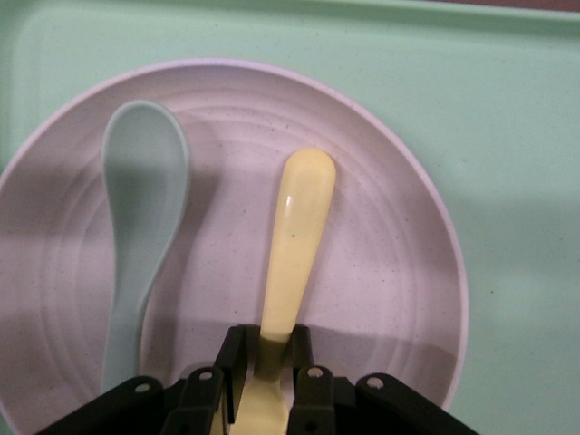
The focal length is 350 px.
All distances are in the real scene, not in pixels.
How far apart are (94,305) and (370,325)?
0.421 ft

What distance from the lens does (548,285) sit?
15.3cm

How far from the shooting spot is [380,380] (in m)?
0.110

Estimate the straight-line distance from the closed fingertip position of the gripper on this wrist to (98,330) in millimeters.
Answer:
81

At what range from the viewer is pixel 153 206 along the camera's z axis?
14.7 centimetres

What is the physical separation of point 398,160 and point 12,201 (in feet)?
0.505

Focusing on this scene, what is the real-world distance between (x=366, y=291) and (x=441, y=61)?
0.341ft

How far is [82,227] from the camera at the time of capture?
160 mm

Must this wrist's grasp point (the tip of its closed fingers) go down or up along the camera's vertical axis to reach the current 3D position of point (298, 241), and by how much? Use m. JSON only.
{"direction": "up", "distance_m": 0.050}

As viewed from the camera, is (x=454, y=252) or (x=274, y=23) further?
(x=274, y=23)

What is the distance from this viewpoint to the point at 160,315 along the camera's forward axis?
6.39 inches

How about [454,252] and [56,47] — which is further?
[56,47]

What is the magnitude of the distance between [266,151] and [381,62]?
6.2 centimetres

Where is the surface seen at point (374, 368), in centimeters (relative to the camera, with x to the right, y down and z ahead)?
(3.7, 6.8, 15.8)

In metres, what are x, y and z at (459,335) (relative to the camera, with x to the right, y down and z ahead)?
(0.064, 0.044, 0.132)

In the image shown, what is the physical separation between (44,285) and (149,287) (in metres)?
0.055

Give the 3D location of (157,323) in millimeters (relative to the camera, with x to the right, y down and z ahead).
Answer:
(-63, 49, 163)

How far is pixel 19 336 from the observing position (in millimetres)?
152

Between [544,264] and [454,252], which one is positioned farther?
[544,264]

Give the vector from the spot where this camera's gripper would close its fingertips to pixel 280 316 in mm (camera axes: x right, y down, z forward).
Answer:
(6, -18, -13)

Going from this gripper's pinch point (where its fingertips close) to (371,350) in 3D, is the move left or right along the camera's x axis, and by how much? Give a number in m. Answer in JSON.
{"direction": "right", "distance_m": 0.047}

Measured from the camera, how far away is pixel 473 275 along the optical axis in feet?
0.509

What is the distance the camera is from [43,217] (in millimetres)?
151

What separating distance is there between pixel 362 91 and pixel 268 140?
4.5cm

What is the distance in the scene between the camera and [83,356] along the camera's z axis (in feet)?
0.537
